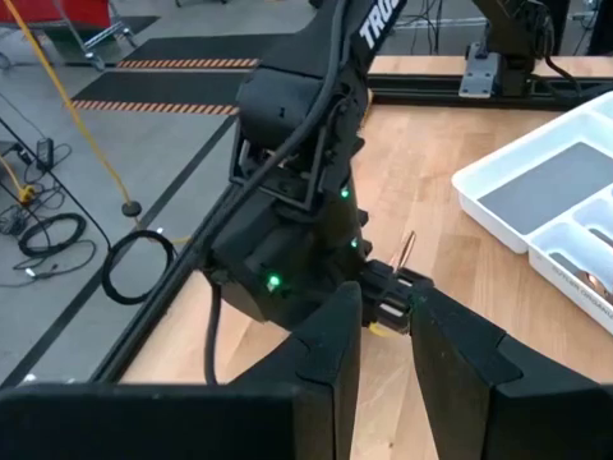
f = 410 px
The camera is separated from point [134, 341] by 49 cm.
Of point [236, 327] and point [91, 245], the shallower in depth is point [236, 327].
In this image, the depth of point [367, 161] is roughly 63 cm.
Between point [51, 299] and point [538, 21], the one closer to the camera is point [538, 21].
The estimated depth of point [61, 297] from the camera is 180 cm.
